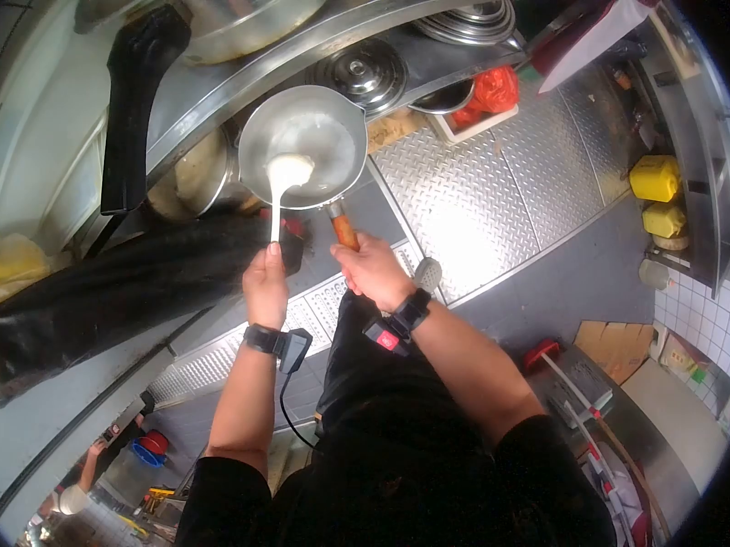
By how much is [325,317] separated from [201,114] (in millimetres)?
1186

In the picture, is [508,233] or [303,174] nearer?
[303,174]

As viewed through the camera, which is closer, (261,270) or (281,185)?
(281,185)

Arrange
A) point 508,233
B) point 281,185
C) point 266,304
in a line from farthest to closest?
1. point 508,233
2. point 266,304
3. point 281,185

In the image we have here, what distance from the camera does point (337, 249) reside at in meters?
0.399

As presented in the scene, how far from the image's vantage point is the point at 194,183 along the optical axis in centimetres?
60.7

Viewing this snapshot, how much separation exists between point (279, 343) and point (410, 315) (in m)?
0.188

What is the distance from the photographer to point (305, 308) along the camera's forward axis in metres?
1.379

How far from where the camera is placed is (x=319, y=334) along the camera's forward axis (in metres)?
1.397

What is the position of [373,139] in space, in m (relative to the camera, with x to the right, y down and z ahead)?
(0.041, -0.505, 0.976)

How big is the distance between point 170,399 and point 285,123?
6.936 ft

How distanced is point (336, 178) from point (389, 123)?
64.5 centimetres

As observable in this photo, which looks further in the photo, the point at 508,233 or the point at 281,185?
the point at 508,233

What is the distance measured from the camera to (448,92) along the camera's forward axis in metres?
0.638

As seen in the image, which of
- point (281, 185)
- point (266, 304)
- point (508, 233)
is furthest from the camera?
point (508, 233)

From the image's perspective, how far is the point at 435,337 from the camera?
34.5cm

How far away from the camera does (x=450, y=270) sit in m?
1.298

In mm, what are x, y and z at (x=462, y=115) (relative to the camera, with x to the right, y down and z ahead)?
(330, -508, 774)

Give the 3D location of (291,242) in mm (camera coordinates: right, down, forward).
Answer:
(-278, -119, 1037)

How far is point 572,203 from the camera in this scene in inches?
44.24

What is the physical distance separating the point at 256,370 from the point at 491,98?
2.997 ft

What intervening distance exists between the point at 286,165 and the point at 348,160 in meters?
0.153

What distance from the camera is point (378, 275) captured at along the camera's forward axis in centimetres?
36.3
